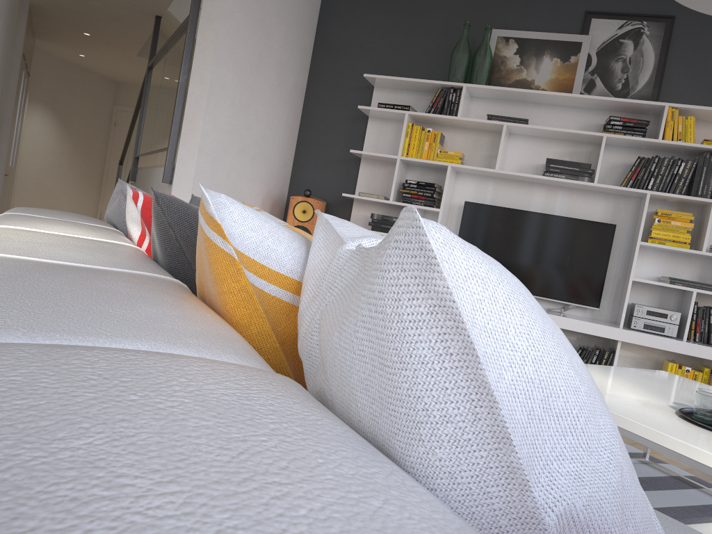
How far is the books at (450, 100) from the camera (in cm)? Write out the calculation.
Edge pixels: (453, 87), (448, 115)
True size ≈ 22.0 cm
Size in the image = √((453 - 448)² + (115 - 87)²) = 28 px
Focal length ≈ 620 px
Depth = focal length × true size / size in the image = 620 × 22.0 / 28 = 487.1 cm
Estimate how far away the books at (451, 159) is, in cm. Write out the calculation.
Edge pixels: (436, 157), (463, 160)
True size ≈ 21.1 cm
Size in the image = √((463 - 436)² + (160 - 157)²) = 27 px
Depth = focal length × true size / size in the image = 620 × 21.1 / 27 = 484.5 cm
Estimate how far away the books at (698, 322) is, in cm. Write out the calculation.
Edge pixels: (700, 306), (696, 342)
True size ≈ 24.9 cm
Size in the image = √((700 - 696)² + (342 - 306)²) = 36 px
Depth = focal length × true size / size in the image = 620 × 24.9 / 36 = 428.8 cm
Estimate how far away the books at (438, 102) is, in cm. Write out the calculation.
Edge pixels: (441, 88), (435, 113)
True size ≈ 20.3 cm
Size in the image = √((441 - 435)² + (113 - 88)²) = 26 px
Depth = focal length × true size / size in the image = 620 × 20.3 / 26 = 484.1 cm
